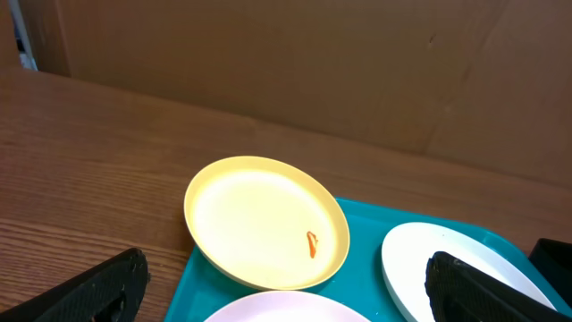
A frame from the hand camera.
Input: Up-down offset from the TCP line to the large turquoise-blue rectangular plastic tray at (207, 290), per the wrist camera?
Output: Down 5.7 inches
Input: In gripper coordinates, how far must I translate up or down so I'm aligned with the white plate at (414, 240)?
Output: Down 6.9 inches
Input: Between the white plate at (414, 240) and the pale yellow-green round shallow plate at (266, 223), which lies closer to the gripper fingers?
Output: The pale yellow-green round shallow plate
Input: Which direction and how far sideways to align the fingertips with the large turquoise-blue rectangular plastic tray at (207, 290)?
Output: Left 2.8 inches
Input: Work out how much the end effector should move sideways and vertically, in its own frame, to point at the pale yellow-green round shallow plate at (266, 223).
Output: Left 0.9 inches and down 5.4 inches
